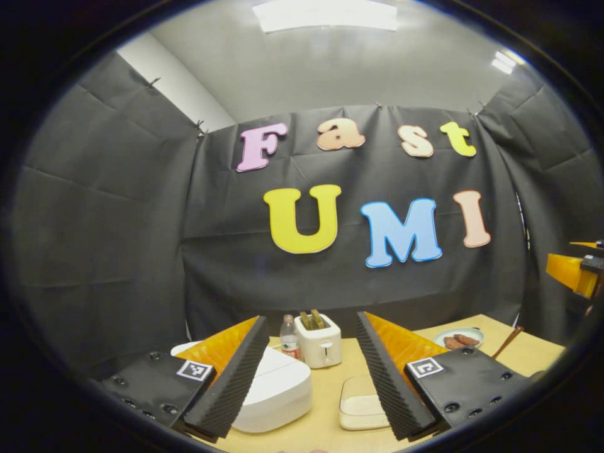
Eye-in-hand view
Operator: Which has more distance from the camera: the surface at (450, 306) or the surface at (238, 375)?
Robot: surface at (450, 306)
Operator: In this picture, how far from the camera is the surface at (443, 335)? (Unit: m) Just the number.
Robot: 0.552
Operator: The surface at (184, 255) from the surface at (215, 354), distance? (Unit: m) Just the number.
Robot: 1.098
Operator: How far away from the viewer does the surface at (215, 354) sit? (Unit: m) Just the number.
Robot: 0.089
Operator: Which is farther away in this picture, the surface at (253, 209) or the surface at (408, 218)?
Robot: surface at (253, 209)
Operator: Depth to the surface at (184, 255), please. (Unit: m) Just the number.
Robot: 0.991
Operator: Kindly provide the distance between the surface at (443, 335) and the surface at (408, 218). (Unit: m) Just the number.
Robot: 0.612
